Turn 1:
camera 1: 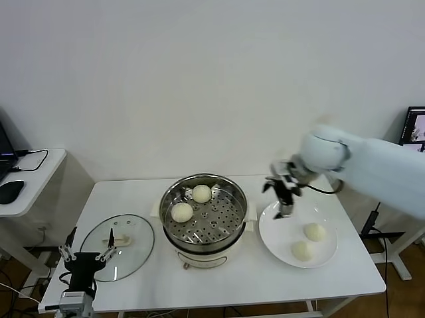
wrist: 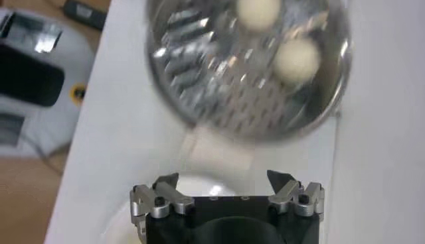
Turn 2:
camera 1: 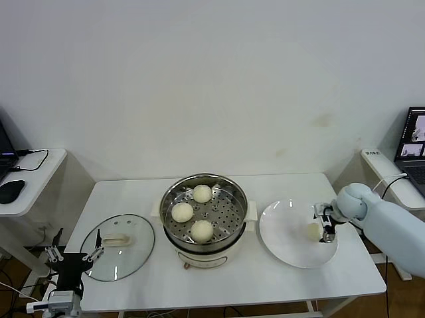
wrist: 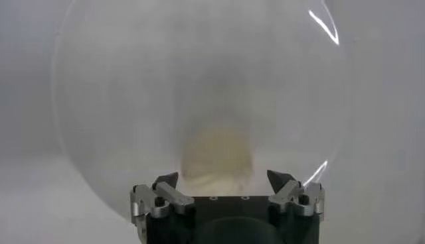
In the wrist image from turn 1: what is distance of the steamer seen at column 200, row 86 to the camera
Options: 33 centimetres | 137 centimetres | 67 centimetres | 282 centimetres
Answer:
33 centimetres
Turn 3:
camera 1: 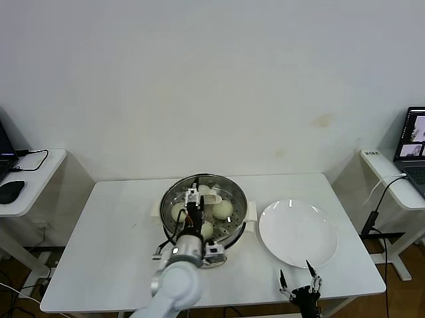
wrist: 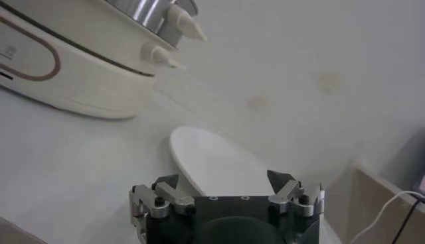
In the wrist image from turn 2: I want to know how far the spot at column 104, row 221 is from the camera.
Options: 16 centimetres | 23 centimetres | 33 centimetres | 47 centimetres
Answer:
23 centimetres
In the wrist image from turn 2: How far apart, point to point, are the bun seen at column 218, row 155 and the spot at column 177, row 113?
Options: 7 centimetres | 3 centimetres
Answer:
7 centimetres
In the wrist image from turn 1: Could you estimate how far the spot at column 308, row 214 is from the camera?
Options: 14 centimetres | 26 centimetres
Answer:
14 centimetres
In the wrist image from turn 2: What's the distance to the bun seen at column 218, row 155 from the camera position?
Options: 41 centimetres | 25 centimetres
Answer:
25 centimetres
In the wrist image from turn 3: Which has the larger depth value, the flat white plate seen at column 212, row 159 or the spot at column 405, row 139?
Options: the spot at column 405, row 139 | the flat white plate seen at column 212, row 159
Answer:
the spot at column 405, row 139
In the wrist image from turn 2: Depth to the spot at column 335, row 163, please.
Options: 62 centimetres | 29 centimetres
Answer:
29 centimetres
